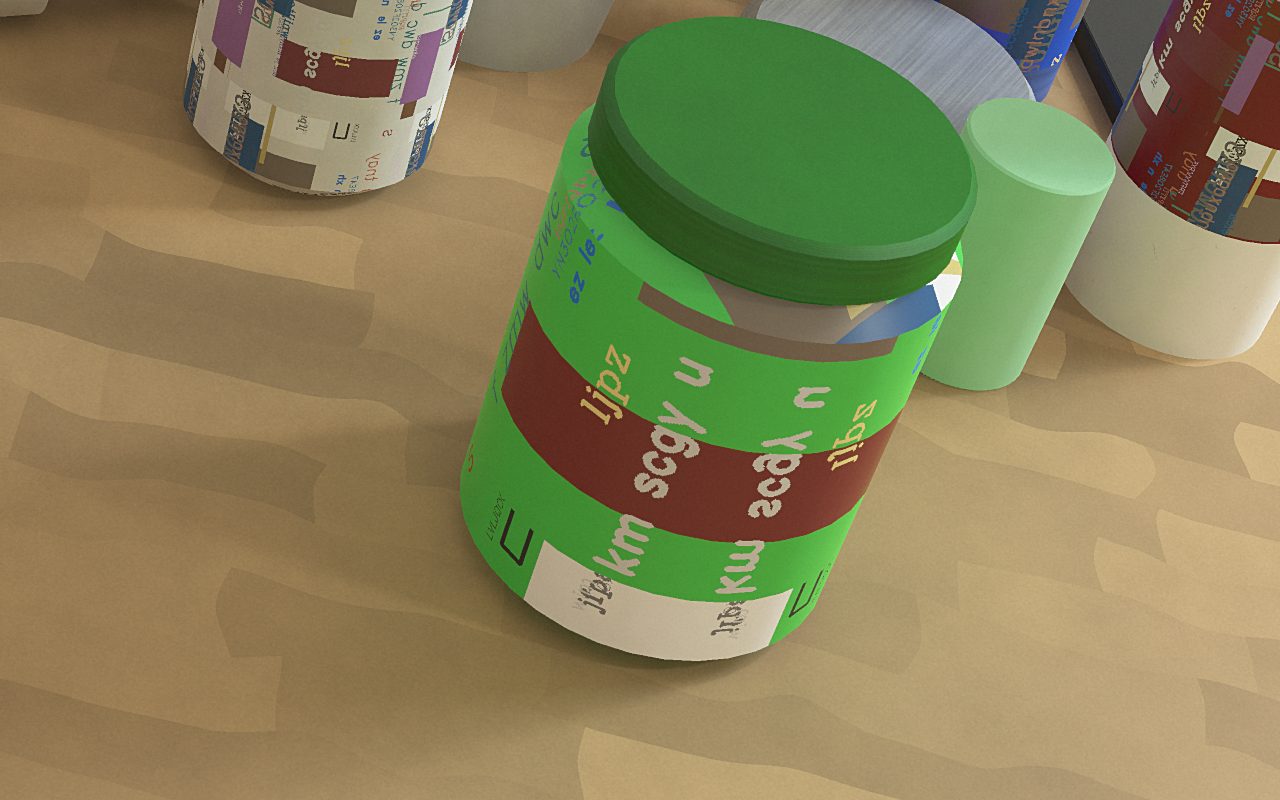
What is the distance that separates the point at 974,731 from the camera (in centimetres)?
59.6

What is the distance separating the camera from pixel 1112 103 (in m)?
0.803

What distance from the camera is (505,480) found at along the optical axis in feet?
1.881

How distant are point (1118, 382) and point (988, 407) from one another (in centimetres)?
4.4

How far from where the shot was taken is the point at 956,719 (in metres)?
0.598

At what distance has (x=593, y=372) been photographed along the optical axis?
1.776 feet

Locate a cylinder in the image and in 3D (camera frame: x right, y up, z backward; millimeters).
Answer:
[1017,236], at (90, 39, -656)

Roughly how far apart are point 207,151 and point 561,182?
16.3 centimetres

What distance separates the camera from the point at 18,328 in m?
0.609

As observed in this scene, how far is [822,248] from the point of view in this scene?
0.513 metres

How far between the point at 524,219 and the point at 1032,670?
17.5 cm

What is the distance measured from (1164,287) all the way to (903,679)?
0.163 metres

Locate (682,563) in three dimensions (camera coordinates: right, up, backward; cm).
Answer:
(0.9, -3.3, -56.0)

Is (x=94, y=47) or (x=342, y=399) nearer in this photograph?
(x=342, y=399)

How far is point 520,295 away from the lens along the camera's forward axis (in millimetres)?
567

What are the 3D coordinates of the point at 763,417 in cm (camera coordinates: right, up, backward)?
(2.4, -0.3, -53.5)

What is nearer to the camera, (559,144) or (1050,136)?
(1050,136)

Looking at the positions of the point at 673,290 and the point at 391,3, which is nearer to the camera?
the point at 673,290
